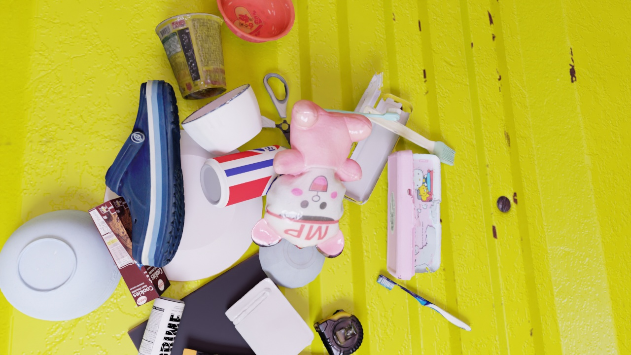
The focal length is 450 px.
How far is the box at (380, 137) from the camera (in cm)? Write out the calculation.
Edges: (395, 95), (345, 196)
Physical size parallel to the image plane ≈ 18.4 cm
Apparent size = √((395 - 345)² + (196 - 95)²) = 113 px
Depth = focal length × physical size / apparent size = 450 × 18.4 / 113 = 73.3 cm
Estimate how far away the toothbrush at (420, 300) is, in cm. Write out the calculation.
Edges: (377, 277), (471, 329)
Physical size parallel to the image plane ≈ 17.7 cm
Apparent size = √((471 - 377)² + (329 - 277)²) = 107 px
Depth = focal length × physical size / apparent size = 450 × 17.7 / 107 = 74.4 cm
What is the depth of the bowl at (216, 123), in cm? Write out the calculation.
Edges: (190, 137), (256, 98)
Physical size parallel to the image plane ≈ 11.1 cm
Apparent size = √((256 - 190)² + (137 - 98)²) = 77 px
Depth = focal length × physical size / apparent size = 450 × 11.1 / 77 = 64.9 cm
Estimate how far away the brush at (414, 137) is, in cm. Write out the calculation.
Edges: (365, 107), (454, 159)
Physical size parallel to the image plane ≈ 17.5 cm
Apparent size = √((454 - 365)² + (159 - 107)²) = 103 px
Depth = focal length × physical size / apparent size = 450 × 17.5 / 103 = 76.5 cm
